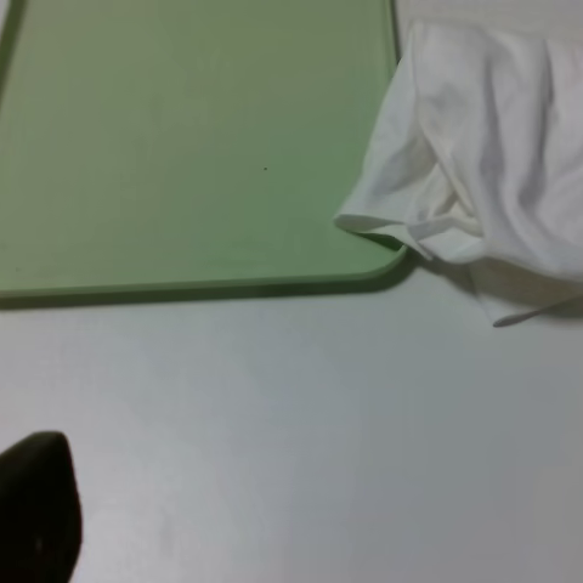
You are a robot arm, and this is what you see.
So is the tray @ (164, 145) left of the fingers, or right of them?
left
